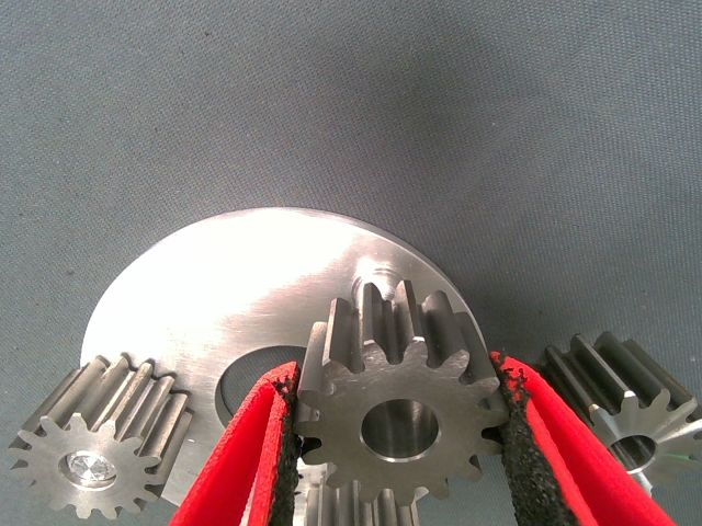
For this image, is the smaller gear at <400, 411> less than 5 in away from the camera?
yes
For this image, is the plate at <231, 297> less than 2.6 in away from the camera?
no
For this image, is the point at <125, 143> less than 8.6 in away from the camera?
yes
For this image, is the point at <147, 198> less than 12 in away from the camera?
yes
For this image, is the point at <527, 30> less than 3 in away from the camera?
no
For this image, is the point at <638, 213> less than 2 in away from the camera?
no
